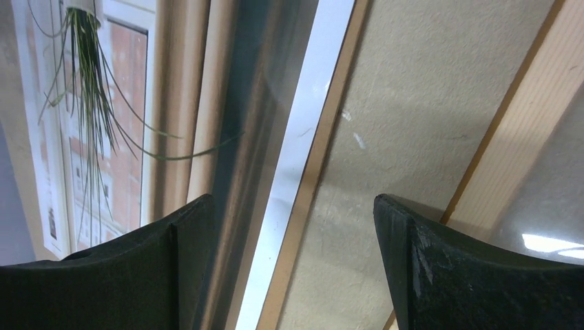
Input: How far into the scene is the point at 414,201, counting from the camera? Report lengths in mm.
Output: approximately 143 mm
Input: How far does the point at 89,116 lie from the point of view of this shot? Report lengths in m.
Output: approximately 0.248 m
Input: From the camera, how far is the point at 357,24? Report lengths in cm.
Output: approximately 13.2 cm
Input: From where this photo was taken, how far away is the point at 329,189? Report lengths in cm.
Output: approximately 16.2 cm
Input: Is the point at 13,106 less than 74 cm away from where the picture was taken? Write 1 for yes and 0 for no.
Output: 1
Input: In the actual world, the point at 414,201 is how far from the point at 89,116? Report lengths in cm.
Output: approximately 26.0 cm
